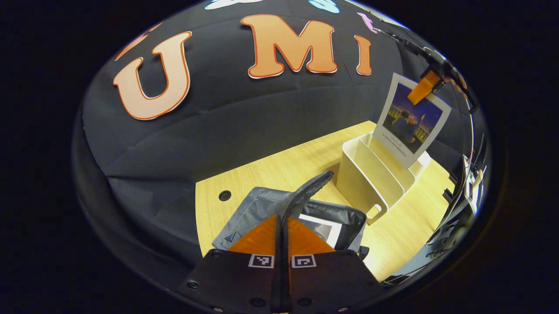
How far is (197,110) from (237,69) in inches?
7.43

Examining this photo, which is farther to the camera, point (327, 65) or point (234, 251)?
point (327, 65)

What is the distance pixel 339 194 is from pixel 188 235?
781mm

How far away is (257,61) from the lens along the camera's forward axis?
1.042 ft

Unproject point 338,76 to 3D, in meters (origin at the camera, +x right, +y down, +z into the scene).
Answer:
(0.264, -0.424, 0.470)

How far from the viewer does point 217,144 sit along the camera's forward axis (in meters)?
0.486

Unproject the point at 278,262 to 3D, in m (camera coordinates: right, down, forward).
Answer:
(0.000, 0.070, 0.063)

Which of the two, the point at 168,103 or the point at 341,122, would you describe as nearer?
the point at 168,103

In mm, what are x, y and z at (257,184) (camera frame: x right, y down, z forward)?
(-84, 108, 544)

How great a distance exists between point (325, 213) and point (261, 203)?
203mm

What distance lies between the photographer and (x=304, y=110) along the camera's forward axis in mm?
548

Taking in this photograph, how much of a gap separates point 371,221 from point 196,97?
673 mm

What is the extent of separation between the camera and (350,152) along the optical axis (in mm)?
409

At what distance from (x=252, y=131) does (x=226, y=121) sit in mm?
116

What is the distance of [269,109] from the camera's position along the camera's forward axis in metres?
0.474

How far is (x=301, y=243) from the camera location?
8.6 cm

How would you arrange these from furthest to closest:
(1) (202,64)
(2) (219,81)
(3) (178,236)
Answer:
(3) (178,236)
(2) (219,81)
(1) (202,64)

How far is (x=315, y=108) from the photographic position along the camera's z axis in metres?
0.566

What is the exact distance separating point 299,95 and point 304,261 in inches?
21.72

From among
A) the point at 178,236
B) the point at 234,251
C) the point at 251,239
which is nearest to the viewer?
the point at 234,251

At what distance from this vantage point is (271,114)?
494 millimetres

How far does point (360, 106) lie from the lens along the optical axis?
0.668 m
